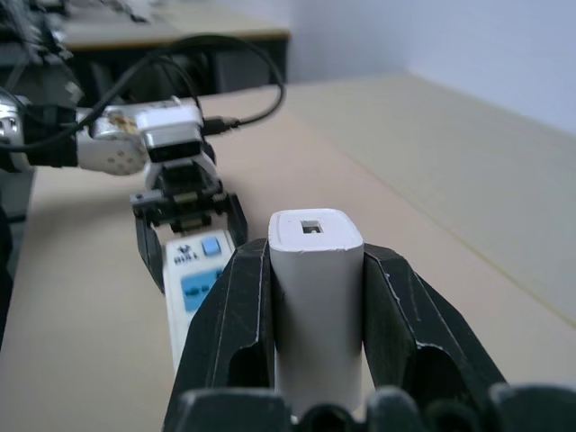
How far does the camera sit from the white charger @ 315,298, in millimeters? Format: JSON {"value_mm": 78}
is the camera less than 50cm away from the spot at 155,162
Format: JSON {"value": true}
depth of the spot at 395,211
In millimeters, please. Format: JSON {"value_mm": 386}
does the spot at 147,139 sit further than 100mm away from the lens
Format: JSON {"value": true}
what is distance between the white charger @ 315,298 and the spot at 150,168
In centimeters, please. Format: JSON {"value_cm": 26}
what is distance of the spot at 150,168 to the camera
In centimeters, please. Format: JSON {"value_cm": 30}
